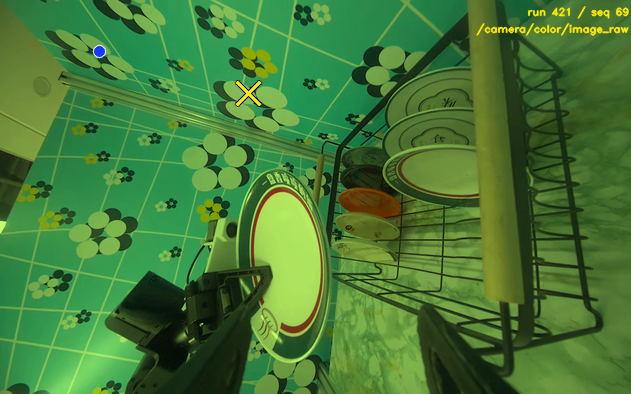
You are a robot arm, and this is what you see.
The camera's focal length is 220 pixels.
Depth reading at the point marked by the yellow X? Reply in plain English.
The distance between the lens and the point marked by the yellow X is 0.645 m.
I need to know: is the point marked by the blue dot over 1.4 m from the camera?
No.
